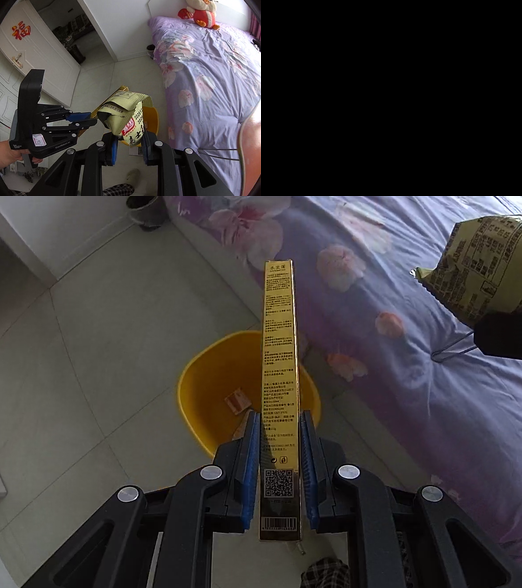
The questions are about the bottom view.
Operator: Would the long narrow gold box at (278, 349) make it through a 41 mm-wide passage?
Robot: Yes
Operator: Work out which of the small brown scrap at (236, 401) and the long narrow gold box at (278, 349) is closer to the camera.
Robot: long narrow gold box
Operator: Of the two, the yellow bin at (211, 411) and the dark bin at (145, 205), which one is farther back?
Robot: dark bin
